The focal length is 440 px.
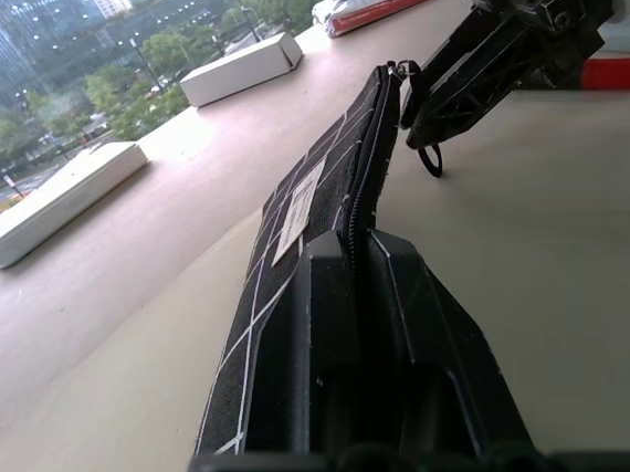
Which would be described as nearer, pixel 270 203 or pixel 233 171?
pixel 270 203

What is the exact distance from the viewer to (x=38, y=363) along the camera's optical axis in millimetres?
249

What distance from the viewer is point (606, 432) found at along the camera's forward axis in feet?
0.352

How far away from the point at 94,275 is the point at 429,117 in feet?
0.823

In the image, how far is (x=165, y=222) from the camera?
1.095 feet

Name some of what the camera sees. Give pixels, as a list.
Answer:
- small white label [297,211]

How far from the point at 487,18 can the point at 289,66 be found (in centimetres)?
36.3

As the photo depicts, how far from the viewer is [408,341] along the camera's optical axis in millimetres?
64

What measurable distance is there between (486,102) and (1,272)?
0.430m

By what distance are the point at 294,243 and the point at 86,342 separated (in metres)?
0.168

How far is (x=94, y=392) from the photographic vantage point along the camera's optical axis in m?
0.207

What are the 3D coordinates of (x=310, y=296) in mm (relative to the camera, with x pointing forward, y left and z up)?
(67, 1, -9)

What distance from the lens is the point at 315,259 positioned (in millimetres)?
76

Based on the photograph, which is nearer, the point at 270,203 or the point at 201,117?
the point at 270,203

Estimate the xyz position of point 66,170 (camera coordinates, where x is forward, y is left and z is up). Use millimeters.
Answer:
(494, 282, 74)

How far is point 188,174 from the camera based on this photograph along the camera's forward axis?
0.399 metres

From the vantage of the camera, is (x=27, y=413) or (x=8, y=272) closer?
(x=27, y=413)

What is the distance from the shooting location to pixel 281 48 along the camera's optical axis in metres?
0.499
